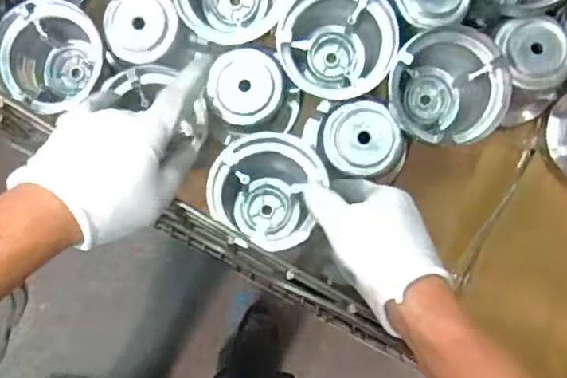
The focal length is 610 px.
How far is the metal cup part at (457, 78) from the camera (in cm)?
51.2
